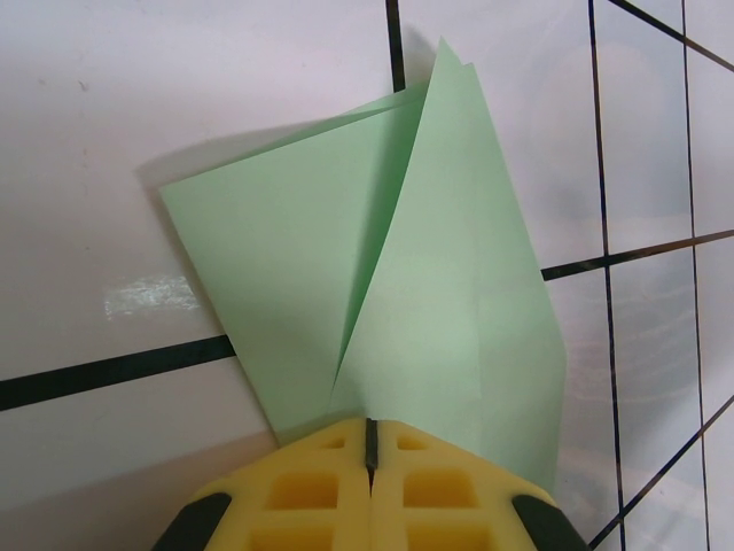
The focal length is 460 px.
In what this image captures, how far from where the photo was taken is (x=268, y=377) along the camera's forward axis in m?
0.084

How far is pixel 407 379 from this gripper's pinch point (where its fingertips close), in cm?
1.8

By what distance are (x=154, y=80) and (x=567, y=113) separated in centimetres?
13.2

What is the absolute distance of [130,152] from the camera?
0.070 m

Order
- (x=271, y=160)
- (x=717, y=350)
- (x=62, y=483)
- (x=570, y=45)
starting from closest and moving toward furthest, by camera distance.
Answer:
(x=62, y=483) < (x=271, y=160) < (x=570, y=45) < (x=717, y=350)

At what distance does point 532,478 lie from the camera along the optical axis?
0.452ft

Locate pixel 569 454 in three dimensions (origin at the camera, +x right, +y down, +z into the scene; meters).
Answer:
(0.069, 0.059, 0.152)

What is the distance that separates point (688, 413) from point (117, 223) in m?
0.266

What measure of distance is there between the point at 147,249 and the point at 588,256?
14.5cm

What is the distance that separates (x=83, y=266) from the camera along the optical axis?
6.6cm

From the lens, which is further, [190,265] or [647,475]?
[647,475]

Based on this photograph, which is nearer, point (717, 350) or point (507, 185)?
point (507, 185)

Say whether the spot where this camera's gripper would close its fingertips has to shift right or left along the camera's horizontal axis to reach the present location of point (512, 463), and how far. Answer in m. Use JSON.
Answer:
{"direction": "right", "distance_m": 0.041}

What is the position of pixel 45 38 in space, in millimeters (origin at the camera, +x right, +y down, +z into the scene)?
(-45, -33, 63)

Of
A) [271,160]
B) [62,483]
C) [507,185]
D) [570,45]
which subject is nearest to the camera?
[62,483]

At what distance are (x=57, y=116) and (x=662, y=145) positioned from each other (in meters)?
0.230

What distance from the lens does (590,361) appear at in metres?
0.161

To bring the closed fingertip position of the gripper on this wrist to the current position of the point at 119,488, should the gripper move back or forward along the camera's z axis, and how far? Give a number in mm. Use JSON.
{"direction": "back", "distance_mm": 25}

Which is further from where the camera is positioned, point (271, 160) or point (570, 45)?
point (570, 45)

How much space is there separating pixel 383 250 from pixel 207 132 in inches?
1.72

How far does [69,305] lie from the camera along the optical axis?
0.212 ft

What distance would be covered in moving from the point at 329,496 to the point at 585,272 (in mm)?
125

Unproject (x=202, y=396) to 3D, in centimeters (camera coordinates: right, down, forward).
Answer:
(-2.7, 2.0, 7.6)

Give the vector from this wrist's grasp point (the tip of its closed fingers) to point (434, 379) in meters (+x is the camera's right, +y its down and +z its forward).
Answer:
(0.016, -0.009, 0.018)

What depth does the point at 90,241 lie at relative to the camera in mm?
66

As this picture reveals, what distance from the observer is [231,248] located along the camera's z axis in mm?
80

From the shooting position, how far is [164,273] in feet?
0.238
